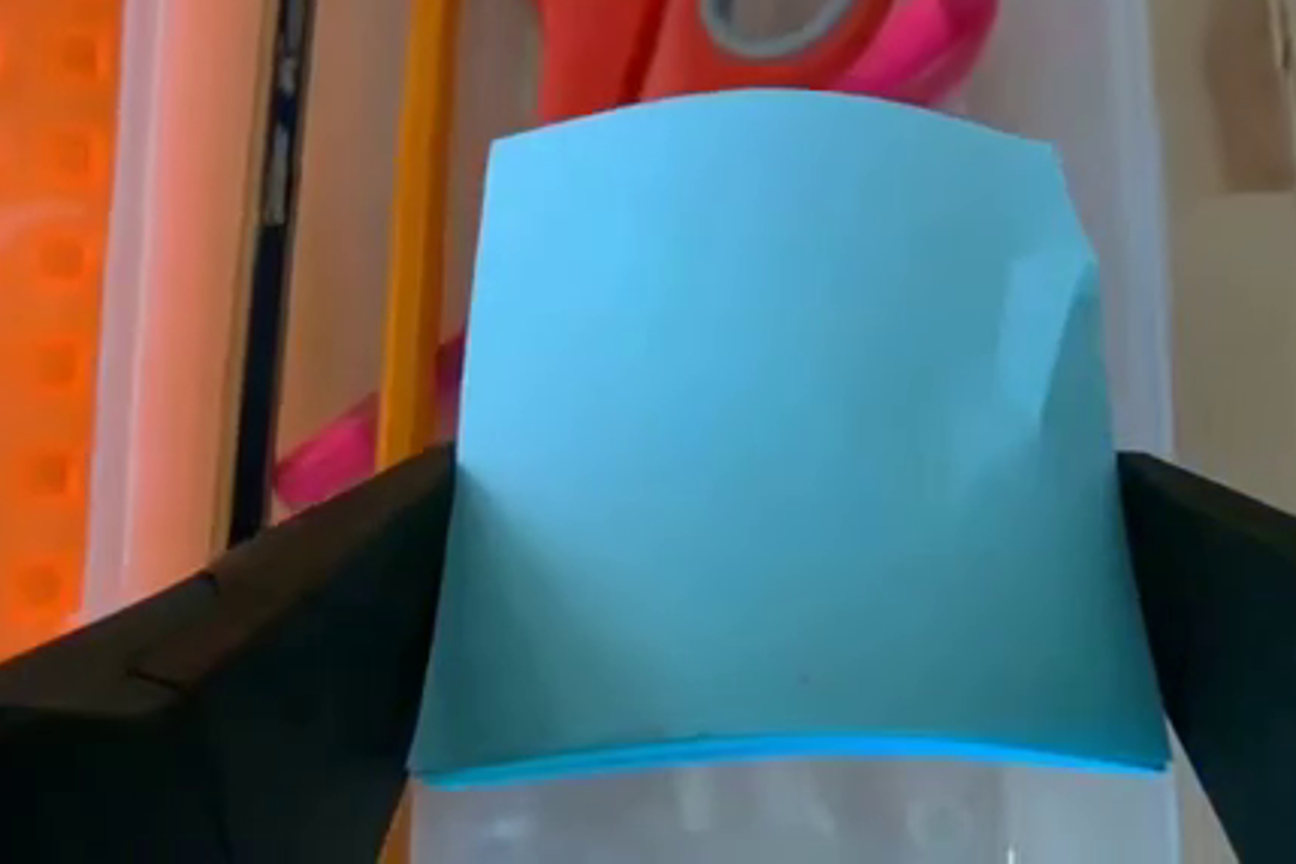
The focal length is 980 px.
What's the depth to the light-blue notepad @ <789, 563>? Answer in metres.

0.08 m.

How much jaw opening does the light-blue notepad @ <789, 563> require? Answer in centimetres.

6 cm.

